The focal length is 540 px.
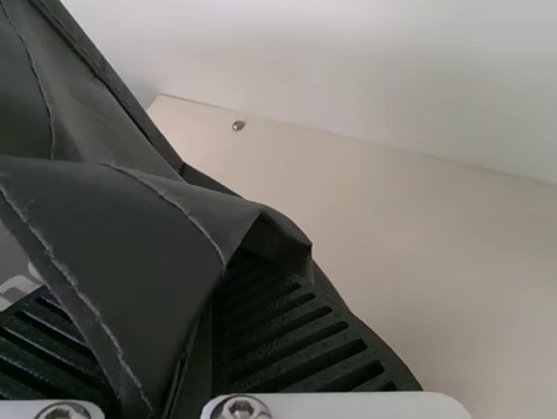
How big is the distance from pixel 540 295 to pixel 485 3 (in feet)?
0.668

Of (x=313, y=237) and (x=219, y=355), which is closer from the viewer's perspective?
(x=219, y=355)

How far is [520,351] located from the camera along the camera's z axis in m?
0.380

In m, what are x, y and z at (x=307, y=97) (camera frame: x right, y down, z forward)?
(0.027, -0.108, 0.526)

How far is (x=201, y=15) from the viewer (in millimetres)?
506

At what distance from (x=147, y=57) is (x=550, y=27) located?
456 mm

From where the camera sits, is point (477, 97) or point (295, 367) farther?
point (477, 97)

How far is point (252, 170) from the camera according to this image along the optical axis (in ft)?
1.884

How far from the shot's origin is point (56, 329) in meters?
0.083

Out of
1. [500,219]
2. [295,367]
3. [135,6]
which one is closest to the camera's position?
[295,367]

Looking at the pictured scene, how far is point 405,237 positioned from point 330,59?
16.2cm

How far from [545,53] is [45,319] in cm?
34.0

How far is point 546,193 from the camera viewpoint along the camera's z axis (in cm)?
43.6

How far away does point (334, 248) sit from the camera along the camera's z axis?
48.2 centimetres

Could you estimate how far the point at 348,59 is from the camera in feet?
1.455

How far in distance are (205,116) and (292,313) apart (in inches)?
22.96

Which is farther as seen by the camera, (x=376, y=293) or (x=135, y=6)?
(x=135, y=6)

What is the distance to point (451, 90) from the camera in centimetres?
41.0

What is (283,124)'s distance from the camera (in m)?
0.594

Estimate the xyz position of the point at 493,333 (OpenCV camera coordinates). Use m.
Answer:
(0.151, 0.088, 0.392)

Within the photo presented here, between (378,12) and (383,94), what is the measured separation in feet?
0.286

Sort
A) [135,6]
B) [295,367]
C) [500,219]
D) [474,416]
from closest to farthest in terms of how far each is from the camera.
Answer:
1. [295,367]
2. [474,416]
3. [500,219]
4. [135,6]

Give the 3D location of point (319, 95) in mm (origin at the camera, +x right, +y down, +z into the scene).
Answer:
(38, -107, 513)
